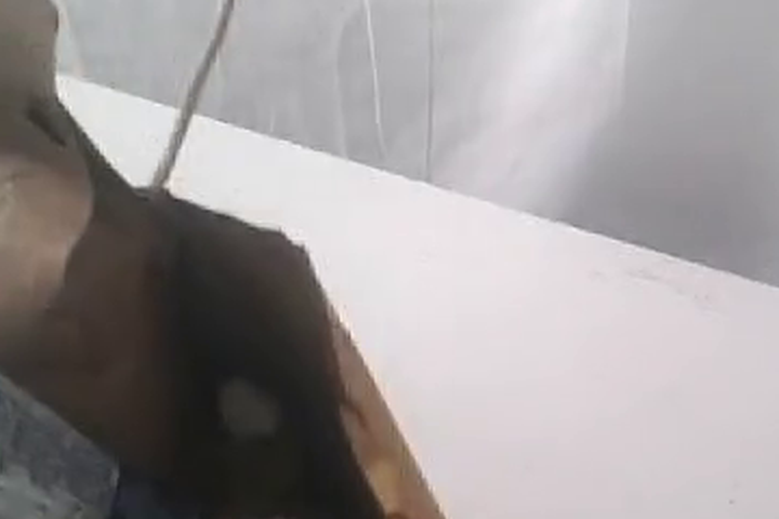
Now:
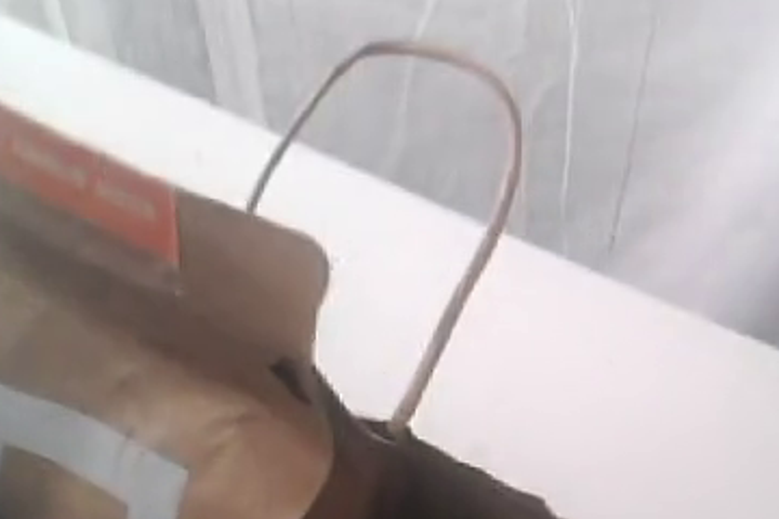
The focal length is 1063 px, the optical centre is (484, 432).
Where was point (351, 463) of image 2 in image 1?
[116, 215]
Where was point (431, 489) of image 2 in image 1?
[197, 249]
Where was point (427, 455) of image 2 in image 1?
[186, 212]
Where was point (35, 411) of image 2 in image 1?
out of view
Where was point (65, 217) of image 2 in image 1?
out of view
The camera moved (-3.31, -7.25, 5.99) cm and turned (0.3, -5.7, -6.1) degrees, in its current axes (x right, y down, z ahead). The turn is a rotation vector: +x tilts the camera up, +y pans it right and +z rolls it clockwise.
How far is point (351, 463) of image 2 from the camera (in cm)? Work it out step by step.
Same point in image 1: (116, 215)
Lens distortion: small
With the camera's turn undone = (116, 215) rotated by (-0.3, 5.7, 6.1) degrees = (255, 195)
Parallax in y = 195 - 463 = -268 px
Pixels from centre = 195 - 432 = -237 px
Depth = (focal length * move down - pixels from centre * move ahead) / parallax = (1063 * (-7.25) - (-237) * 5.99) / (-268) = (-7706.75 - (-1419.63)) / (-268) = -6287.12 / (-268) = 23.5 cm
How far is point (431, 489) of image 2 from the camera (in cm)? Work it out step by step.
Same point in image 1: (197, 249)
Lens distortion: small
With the camera's turn undone = (197, 249) rotated by (-0.3, 5.7, 6.1) degrees = (328, 235)
Parallax in y = 235 - 489 = -254 px
Pixels from centre = 235 - 432 = -197 px
Depth = (focal length * move down - pixels from centre * move ahead) / parallax = (1063 * (-7.25) - (-197) * 5.99) / (-254) = (-7706.75 - (-1180.03)) / (-254) = -6526.72 / (-254) = 25.7 cm
